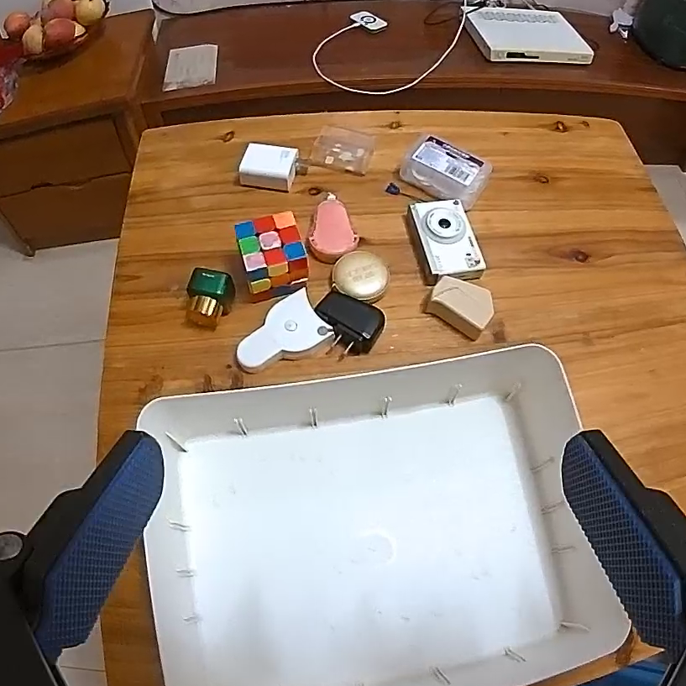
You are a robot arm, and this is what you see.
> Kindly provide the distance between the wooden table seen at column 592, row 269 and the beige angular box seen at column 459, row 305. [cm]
17.6 centimeters.
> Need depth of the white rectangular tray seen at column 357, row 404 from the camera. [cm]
40.4 centimeters.
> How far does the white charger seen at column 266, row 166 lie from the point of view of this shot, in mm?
527 millimeters.
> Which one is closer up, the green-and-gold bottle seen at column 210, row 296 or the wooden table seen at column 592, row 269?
The green-and-gold bottle.
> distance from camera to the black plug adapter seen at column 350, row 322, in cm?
44.3 centimeters.
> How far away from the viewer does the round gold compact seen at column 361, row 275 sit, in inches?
18.7 inches.
